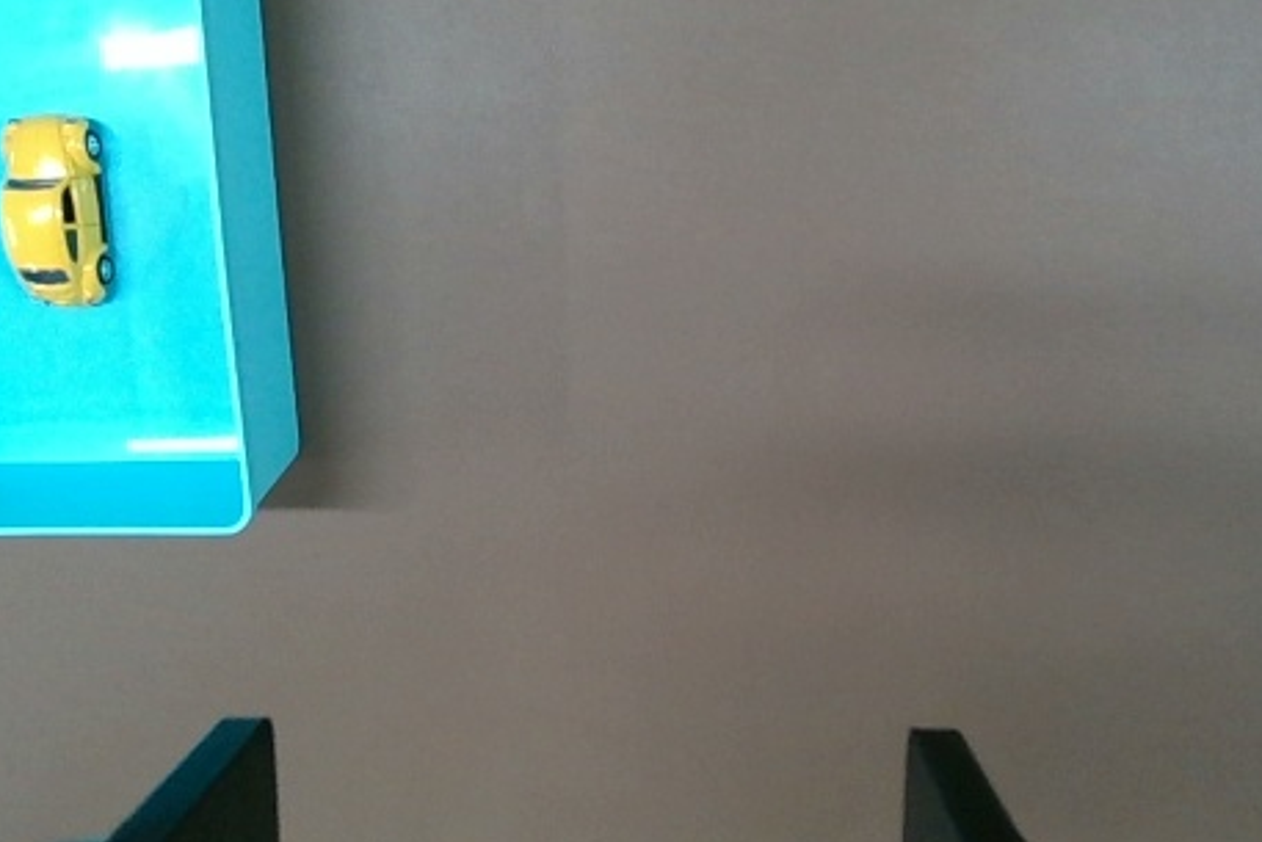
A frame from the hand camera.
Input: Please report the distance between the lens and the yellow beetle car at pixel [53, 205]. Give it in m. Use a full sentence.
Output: The distance between the lens and the yellow beetle car at pixel [53, 205] is 0.574 m.
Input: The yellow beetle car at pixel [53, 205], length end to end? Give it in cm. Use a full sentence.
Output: The object referred to as the yellow beetle car at pixel [53, 205] is roughly 10.2 cm long.
